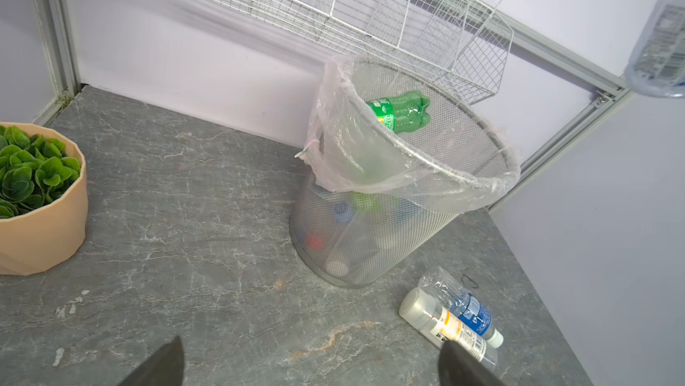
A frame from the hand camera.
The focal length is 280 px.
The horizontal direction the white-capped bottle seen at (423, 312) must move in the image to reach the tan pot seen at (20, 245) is left.
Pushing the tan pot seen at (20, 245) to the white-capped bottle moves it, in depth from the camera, farther
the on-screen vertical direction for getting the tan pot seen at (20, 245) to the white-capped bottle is down
